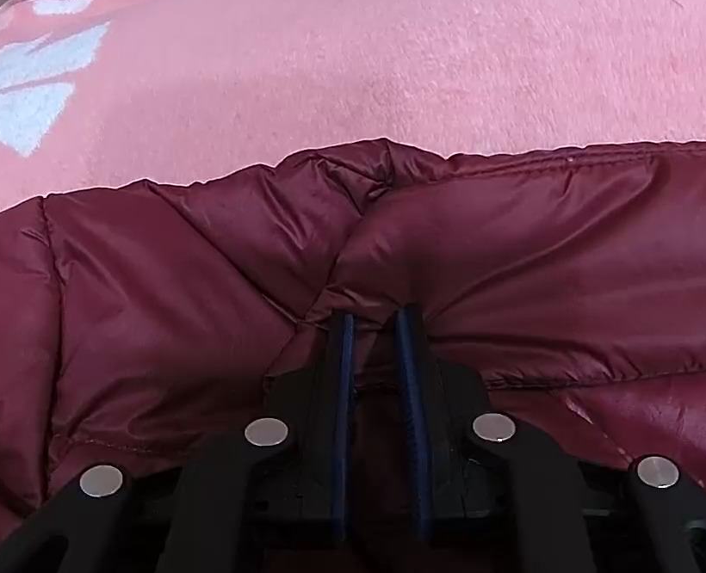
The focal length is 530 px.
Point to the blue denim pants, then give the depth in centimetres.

No blue denim pants in view

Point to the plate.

No plate visible

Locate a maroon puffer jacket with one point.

[668, 246]

